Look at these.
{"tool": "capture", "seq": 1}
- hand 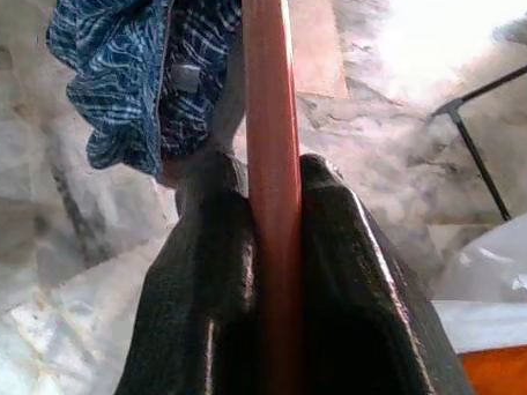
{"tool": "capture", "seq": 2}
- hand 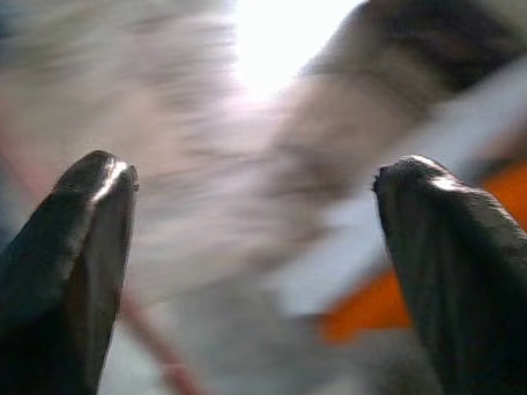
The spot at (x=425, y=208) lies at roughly 8.4 cm from the camera.
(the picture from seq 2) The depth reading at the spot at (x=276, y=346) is 100.0 cm.
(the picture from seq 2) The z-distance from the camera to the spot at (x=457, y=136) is 98.3 cm.
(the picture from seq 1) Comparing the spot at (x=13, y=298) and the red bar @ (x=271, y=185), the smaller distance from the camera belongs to the red bar @ (x=271, y=185).
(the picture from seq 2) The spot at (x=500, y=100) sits 98.5 cm from the camera.
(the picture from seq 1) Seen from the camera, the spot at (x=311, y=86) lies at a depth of 106.7 cm.
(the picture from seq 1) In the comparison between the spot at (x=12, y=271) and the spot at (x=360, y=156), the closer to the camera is the spot at (x=12, y=271).
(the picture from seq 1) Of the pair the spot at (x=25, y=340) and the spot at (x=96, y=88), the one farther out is the spot at (x=25, y=340).
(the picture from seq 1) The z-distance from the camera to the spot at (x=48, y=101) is 77.0 cm.
